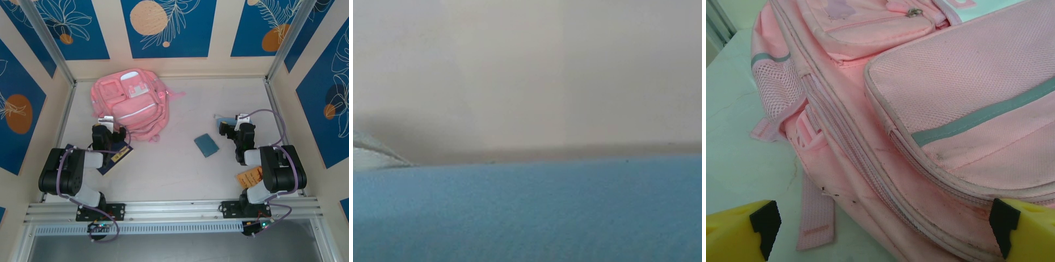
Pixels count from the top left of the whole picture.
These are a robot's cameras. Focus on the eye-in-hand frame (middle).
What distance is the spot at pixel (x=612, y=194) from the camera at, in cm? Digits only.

13.3

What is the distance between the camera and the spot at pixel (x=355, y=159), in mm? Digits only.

168

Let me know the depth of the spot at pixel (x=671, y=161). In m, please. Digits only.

0.140

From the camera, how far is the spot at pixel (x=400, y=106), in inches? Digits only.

8.1

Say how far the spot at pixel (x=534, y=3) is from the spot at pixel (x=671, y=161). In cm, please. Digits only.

12.3

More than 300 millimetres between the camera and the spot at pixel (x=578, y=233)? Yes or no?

No

